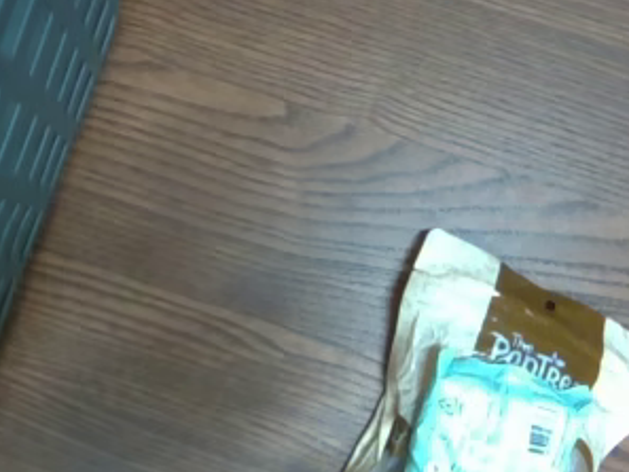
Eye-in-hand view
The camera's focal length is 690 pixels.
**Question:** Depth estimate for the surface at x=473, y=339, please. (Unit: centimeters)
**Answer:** It's 36.1 cm away.

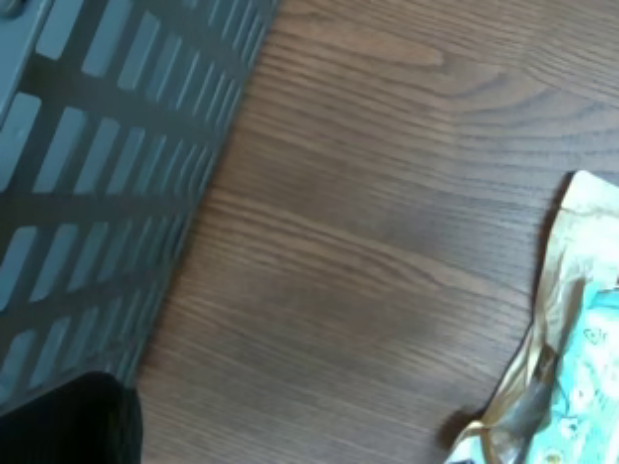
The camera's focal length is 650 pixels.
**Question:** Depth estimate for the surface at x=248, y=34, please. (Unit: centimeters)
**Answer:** It's 35.4 cm away.

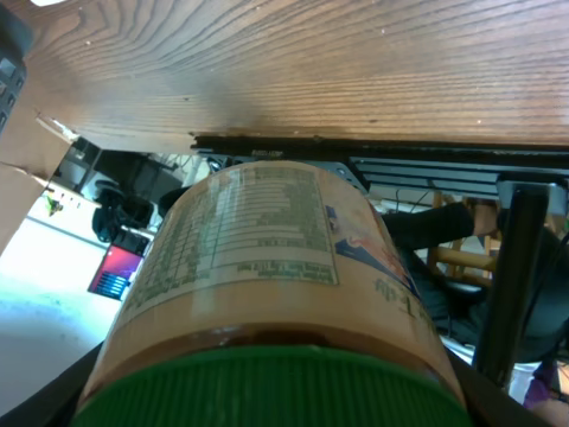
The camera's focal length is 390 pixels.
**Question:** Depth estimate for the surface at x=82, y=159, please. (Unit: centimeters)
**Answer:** It's 383.9 cm away.

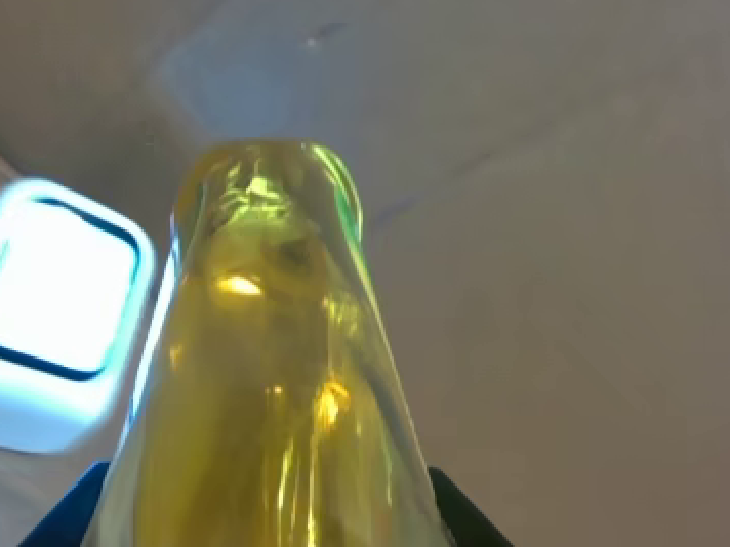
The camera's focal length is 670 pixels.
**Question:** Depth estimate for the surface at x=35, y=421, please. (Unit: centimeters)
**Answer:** It's 32.1 cm away.

